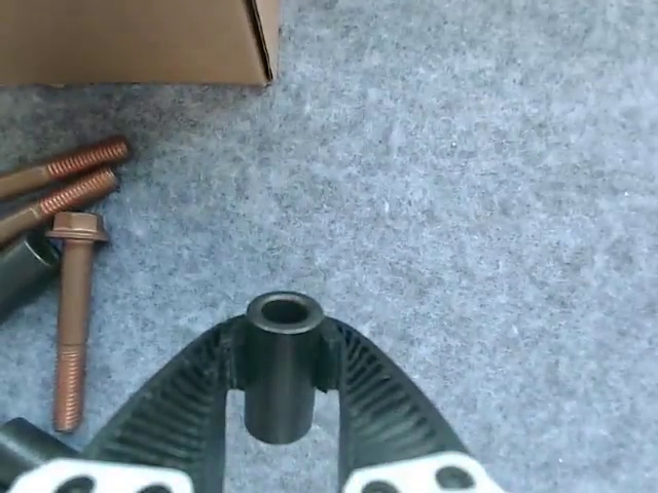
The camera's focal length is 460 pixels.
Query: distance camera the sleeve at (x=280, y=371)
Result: 110 millimeters
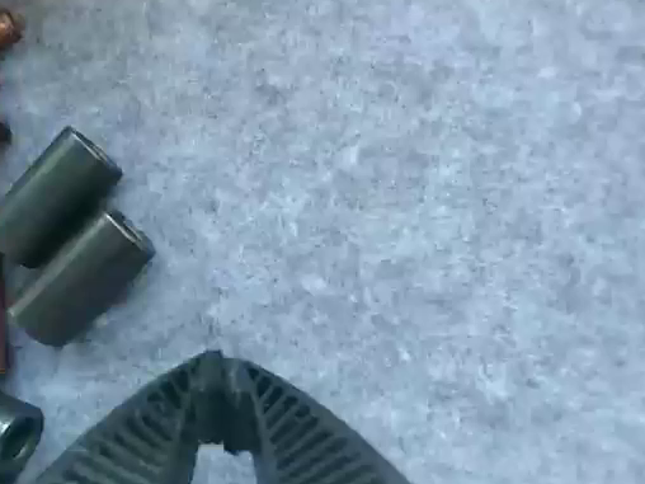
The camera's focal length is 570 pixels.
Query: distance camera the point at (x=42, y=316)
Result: 140 millimeters
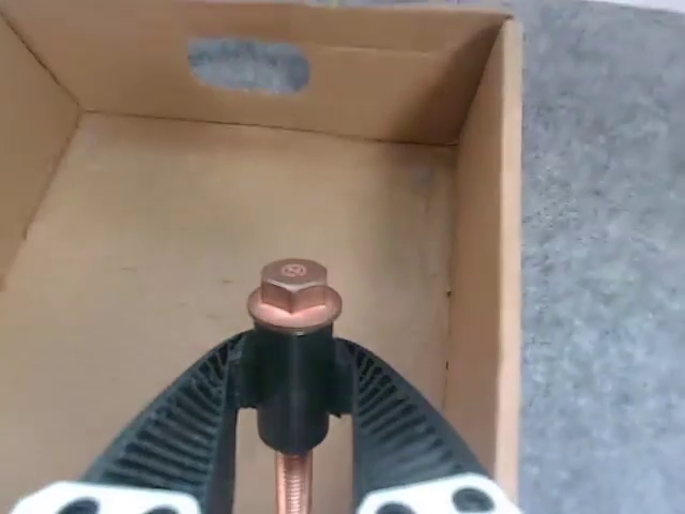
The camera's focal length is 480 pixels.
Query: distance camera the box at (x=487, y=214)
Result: 137 millimeters
